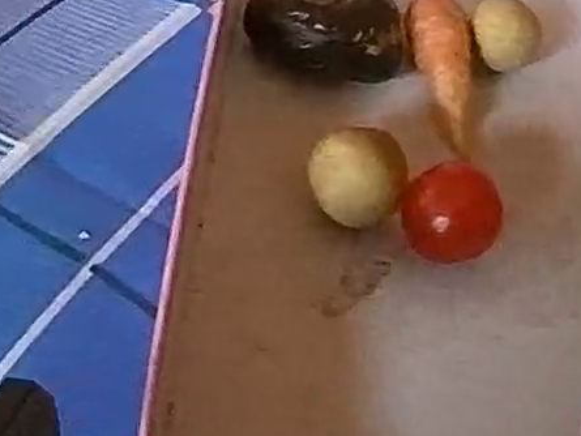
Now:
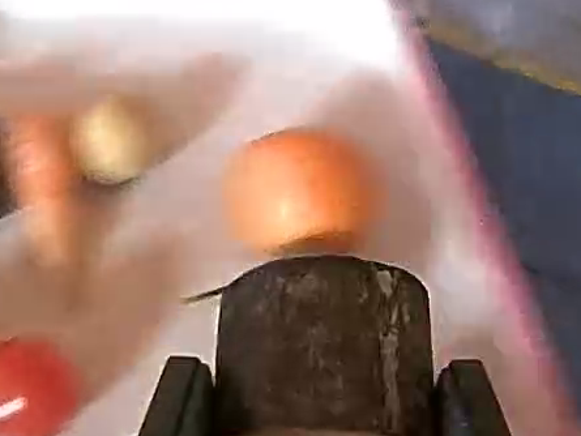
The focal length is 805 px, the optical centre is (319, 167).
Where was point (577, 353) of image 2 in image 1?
out of view
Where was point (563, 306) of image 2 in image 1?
out of view
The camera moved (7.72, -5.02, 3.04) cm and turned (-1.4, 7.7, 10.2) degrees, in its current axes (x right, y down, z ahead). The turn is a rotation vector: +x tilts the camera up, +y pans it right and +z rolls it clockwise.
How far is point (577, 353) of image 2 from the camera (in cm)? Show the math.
Same point in image 1: out of view, so can't triangulate
Depth by eye ≈ 23.4 cm
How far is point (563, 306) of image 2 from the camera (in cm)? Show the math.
Same point in image 1: out of view, so can't triangulate
Depth by eye ≈ 24.6 cm
